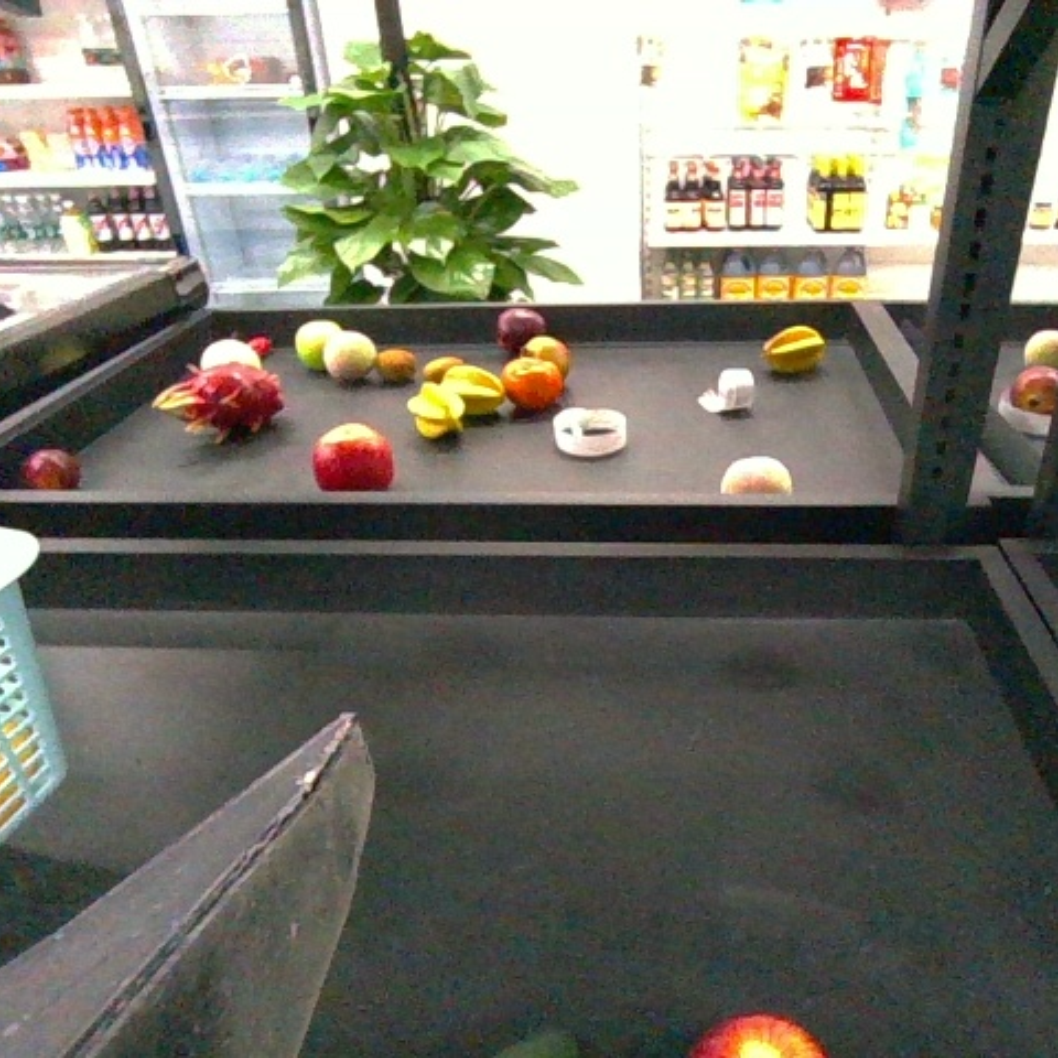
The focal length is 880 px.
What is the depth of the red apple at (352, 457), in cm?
110.3
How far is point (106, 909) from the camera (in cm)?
6.7
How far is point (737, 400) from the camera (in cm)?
139.1
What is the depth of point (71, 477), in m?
1.157
